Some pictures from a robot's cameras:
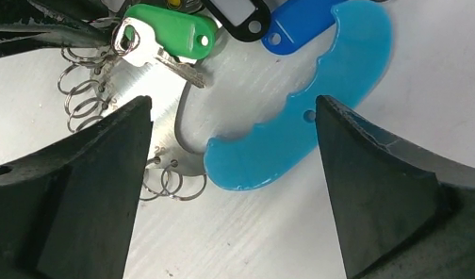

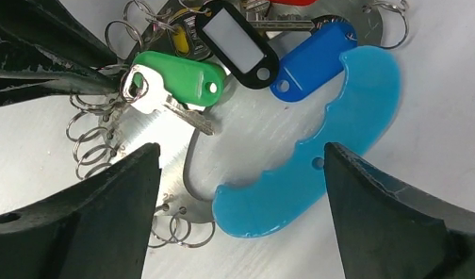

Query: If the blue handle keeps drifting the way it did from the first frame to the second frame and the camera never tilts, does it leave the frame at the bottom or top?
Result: bottom
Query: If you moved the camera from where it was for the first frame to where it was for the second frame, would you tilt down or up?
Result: up
